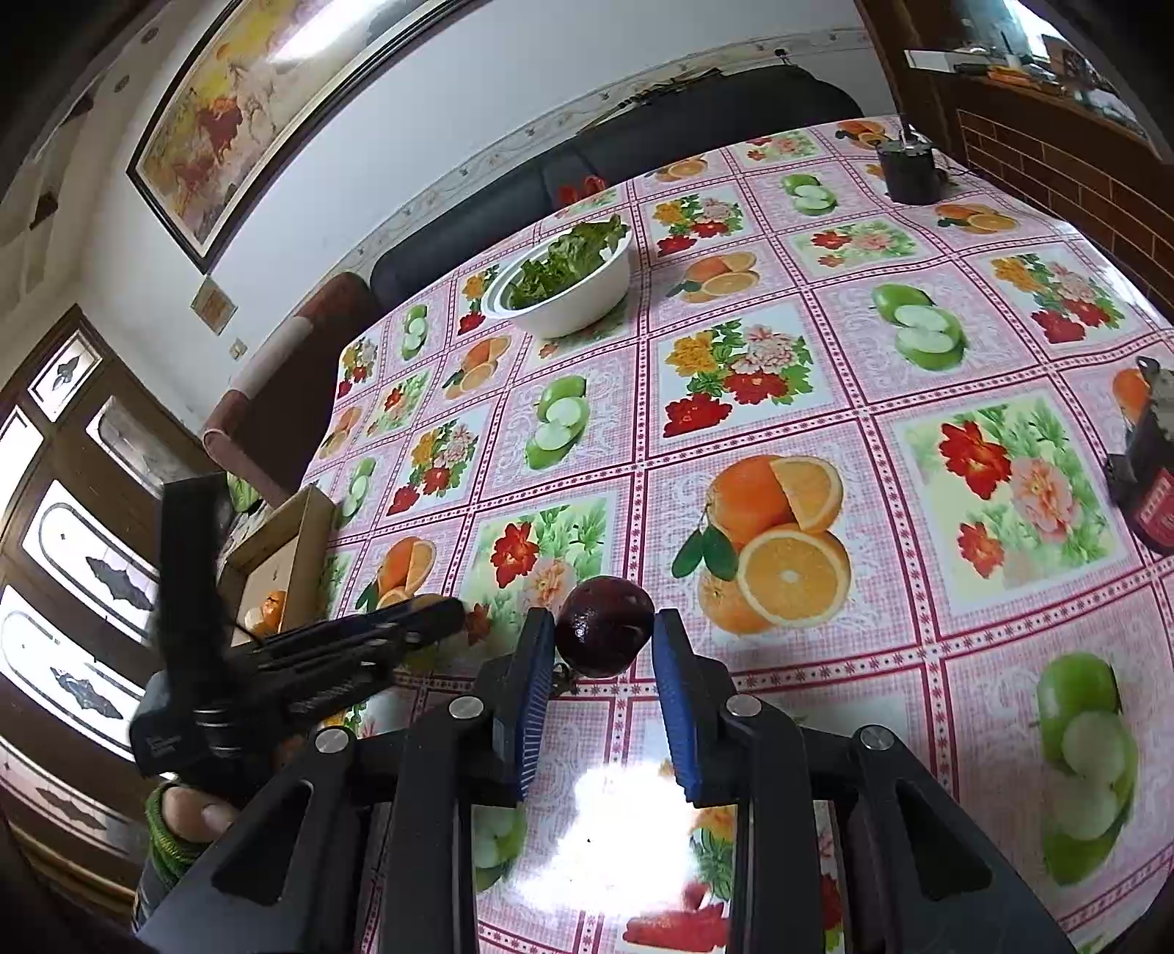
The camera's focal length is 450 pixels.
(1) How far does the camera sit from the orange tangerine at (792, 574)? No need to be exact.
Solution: 17 cm
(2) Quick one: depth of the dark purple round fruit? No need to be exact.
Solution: 12 cm
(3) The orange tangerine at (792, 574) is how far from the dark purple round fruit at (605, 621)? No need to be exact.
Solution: 9 cm
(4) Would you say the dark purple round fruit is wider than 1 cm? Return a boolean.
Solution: true
